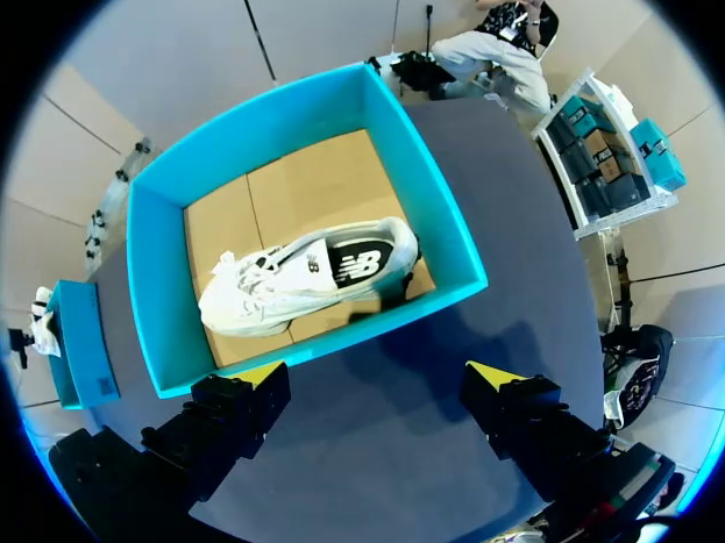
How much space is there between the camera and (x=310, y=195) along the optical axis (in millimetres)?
347

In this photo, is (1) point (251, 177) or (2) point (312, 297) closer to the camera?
(2) point (312, 297)

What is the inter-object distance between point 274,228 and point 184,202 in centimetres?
19.4

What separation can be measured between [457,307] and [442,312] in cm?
2.4

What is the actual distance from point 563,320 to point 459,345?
0.707ft

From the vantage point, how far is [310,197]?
347mm

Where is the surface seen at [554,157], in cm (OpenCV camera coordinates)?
(121.3, -74.8, 108.3)

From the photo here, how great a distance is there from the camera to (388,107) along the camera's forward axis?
23.3 cm

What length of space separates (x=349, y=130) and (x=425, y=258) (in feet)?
0.79

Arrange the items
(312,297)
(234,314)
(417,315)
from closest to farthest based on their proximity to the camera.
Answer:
1. (417,315)
2. (312,297)
3. (234,314)

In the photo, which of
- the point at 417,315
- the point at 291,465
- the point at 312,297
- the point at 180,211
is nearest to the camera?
the point at 417,315

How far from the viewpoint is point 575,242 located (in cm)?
33.5

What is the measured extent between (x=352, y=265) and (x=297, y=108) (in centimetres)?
22.6

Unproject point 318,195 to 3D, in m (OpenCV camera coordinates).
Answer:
(-0.066, -0.111, 0.347)

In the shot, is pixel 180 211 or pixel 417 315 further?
pixel 180 211

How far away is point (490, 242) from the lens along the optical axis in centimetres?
33.8

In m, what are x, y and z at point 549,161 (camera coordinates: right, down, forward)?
(1.226, -0.750, 1.149)

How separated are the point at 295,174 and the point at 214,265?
18.9 centimetres

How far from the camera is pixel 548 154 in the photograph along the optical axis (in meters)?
1.13

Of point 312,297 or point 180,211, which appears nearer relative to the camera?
point 312,297

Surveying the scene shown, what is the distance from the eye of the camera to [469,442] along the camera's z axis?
0.968 ft

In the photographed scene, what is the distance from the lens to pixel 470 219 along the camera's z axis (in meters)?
0.34

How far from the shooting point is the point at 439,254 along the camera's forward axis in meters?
0.27
